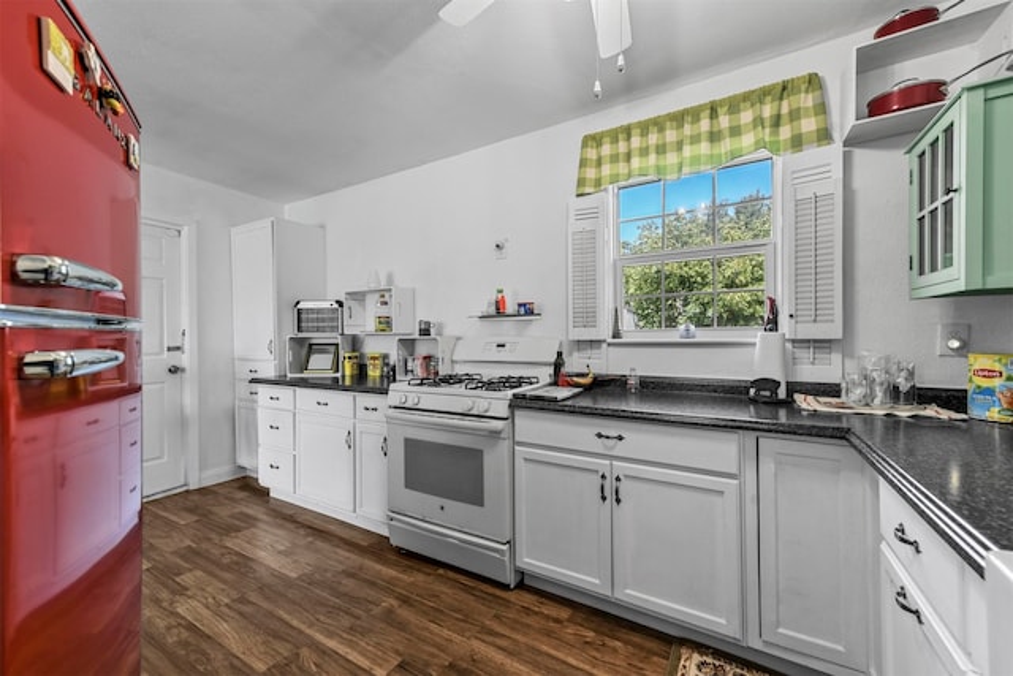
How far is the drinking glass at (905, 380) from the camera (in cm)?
182.0
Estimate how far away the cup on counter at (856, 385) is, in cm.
187.9
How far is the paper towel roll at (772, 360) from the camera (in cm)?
202.9
